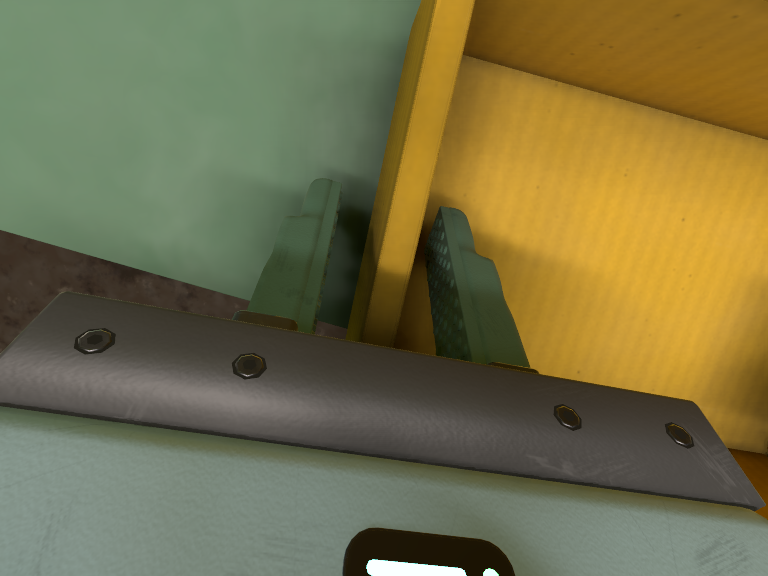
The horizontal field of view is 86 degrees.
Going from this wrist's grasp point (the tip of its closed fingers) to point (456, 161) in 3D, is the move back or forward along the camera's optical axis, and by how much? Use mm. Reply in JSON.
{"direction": "forward", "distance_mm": 19}

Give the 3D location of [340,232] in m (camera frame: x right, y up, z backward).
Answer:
(-0.019, 0.024, -0.175)

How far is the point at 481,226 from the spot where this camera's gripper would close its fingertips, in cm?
4.9

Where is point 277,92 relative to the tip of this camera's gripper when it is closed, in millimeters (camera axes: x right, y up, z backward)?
(-42, 51, -10)

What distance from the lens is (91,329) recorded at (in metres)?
0.057

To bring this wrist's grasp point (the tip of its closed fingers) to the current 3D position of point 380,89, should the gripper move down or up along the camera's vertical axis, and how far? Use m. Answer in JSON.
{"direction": "up", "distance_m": 0.053}

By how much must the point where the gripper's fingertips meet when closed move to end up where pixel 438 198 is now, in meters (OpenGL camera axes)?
(0.022, 0.012, -0.022)

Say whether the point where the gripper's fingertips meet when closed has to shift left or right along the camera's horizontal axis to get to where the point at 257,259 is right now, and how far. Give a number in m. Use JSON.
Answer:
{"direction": "left", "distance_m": 0.054}

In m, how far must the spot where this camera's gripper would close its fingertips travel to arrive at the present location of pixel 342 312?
0.052

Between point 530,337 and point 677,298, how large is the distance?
2.83 inches

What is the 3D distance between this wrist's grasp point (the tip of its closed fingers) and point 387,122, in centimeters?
4.4

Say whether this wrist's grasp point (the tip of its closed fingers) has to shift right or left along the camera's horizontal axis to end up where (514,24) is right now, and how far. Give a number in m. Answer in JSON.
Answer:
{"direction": "right", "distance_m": 0.042}

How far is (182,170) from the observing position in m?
0.164

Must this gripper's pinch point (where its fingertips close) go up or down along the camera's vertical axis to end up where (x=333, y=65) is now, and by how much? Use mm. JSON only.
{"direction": "up", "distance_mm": 61}

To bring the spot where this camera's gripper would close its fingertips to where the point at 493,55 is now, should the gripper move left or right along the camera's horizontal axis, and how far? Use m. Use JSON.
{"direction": "right", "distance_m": 0.041}

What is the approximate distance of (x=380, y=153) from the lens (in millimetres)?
169

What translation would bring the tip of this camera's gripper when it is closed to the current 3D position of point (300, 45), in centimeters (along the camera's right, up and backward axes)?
(-3.3, 6.7, -0.7)

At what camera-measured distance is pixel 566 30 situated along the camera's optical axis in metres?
0.131

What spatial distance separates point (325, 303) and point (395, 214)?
0.281 ft

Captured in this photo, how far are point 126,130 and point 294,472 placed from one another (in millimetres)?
164
